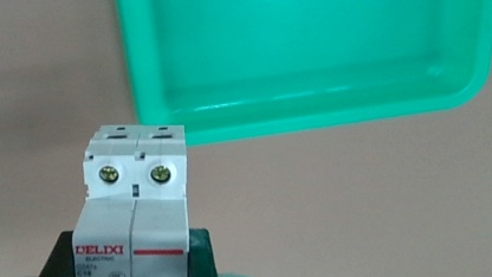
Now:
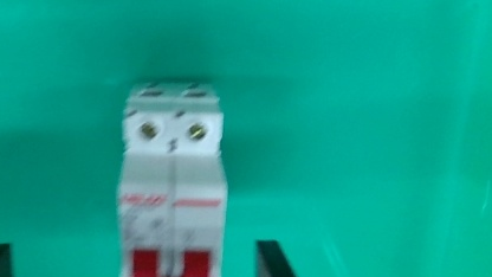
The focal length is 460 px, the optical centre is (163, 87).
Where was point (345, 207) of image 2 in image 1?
out of view
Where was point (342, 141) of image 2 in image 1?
out of view
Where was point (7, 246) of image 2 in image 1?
on the gripper
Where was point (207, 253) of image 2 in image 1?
moved
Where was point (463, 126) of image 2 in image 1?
out of view
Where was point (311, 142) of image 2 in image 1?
out of view
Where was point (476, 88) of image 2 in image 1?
out of view
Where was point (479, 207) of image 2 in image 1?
out of view
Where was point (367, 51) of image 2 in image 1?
out of view
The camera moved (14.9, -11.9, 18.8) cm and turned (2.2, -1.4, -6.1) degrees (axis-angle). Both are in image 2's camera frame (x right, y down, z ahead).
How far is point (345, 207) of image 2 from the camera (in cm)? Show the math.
Same point in image 1: out of view, so can't triangulate
Estimated depth ≈ 22.4 cm
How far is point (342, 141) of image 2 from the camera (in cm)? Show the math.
Same point in image 1: out of view, so can't triangulate
Estimated depth ≈ 21.2 cm
